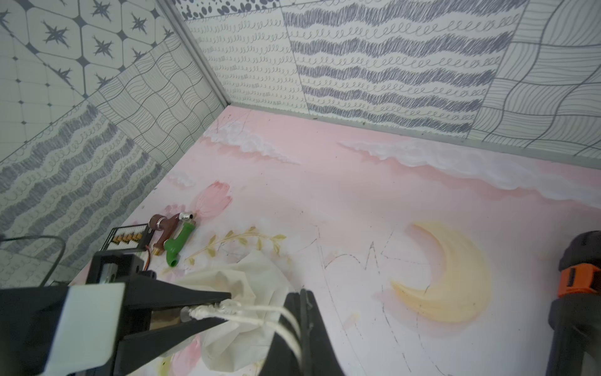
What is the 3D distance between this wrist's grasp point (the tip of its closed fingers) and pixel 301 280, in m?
0.324

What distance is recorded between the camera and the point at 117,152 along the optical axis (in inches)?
24.35

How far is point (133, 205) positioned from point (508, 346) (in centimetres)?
93.0

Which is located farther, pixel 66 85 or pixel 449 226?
pixel 66 85

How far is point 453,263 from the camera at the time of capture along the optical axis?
1.128 ft

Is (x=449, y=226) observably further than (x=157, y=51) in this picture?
No

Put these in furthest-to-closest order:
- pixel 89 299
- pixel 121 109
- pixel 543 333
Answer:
pixel 121 109 → pixel 543 333 → pixel 89 299

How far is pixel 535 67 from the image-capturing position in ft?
1.083

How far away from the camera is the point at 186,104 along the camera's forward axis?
75.2cm

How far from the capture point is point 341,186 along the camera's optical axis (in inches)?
18.95

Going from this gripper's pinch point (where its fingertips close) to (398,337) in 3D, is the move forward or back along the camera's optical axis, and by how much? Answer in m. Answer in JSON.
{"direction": "forward", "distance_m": 0.218}

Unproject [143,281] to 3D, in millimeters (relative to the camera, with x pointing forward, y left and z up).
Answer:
(162, 119, -71)

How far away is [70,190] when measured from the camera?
55.6 centimetres

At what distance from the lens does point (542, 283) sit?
11.85 inches

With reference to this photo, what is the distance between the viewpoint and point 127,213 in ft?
2.244

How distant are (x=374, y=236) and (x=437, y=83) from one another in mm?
309

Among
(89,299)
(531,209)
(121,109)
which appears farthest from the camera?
(121,109)

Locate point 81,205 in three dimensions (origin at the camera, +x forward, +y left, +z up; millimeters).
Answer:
(583, 601, -57)

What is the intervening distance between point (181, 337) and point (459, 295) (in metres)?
0.375

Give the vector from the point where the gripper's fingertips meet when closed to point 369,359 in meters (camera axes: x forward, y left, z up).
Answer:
(0.214, -0.106, -0.191)

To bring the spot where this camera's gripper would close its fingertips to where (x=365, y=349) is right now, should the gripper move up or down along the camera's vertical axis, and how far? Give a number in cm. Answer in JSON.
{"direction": "down", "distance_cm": 18.3}

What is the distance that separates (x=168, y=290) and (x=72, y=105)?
63.1cm

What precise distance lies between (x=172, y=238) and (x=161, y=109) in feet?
1.358

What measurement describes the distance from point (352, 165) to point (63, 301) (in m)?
0.484

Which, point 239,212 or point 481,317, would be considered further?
point 239,212

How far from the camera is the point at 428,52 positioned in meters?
0.386

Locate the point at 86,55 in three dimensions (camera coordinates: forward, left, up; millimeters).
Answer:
(519, 523, 295)
